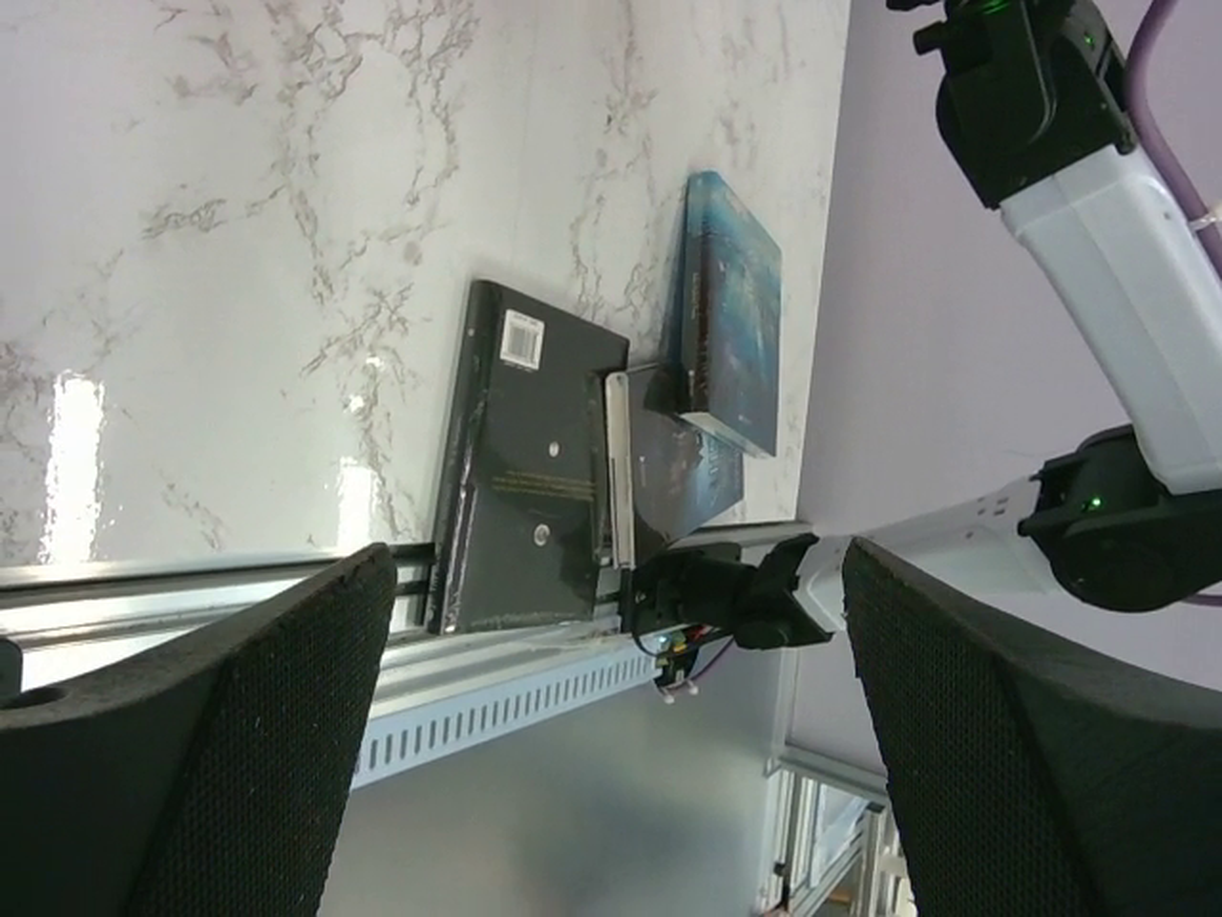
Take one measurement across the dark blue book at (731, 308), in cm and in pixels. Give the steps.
Real size ≈ 22.4 cm
Opposite edges: (728, 441), (734, 193)
Apparent size = √((734 − 728)² + (441 − 193)²) = 248 px
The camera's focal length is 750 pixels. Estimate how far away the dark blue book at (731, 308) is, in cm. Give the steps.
Distance = focal length × real size / apparent size = 750 × 22.4 / 248 = 67.7 cm
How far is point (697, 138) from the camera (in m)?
0.654
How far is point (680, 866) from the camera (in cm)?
76.1
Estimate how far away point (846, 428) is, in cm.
91.9
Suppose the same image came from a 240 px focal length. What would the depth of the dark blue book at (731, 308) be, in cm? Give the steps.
Distance = focal length × real size / apparent size = 240 × 22.4 / 248 = 21.7 cm
